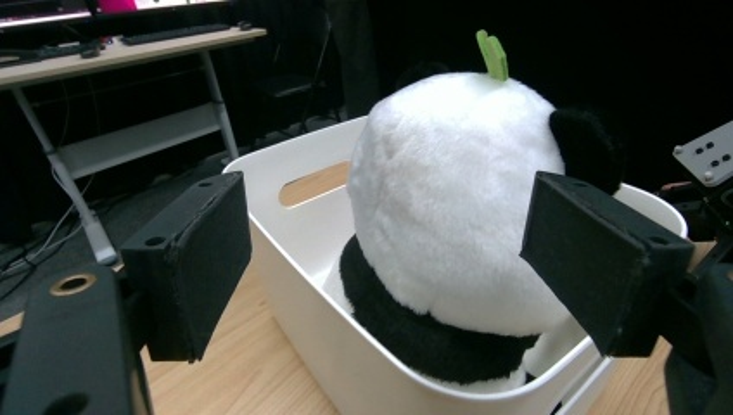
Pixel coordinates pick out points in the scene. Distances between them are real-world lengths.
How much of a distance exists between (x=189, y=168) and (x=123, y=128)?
49.2 centimetres

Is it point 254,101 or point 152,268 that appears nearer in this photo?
point 152,268

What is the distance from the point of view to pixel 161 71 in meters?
1.791

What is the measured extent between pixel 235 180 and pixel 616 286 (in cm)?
8.8

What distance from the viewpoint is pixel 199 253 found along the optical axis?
0.250ft

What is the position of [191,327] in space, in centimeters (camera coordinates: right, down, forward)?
(-3.4, 2.3, 7.3)

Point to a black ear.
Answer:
(586, 146)

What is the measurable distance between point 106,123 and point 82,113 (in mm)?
98

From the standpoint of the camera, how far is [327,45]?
183.5cm

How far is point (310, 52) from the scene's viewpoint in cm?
224.0

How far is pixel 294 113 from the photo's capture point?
2.342 metres

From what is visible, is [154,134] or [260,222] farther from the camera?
[154,134]

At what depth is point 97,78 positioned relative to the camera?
1.643 metres

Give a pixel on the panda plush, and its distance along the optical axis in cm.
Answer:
[450, 199], 16.2 cm

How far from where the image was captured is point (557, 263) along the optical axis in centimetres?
9.2

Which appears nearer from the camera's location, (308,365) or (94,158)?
(308,365)

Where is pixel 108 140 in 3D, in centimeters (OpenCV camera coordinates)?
(-113.6, -29.5, 163.6)

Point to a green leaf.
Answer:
(493, 54)

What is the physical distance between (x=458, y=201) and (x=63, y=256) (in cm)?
188.3

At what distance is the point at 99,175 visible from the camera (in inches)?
71.54
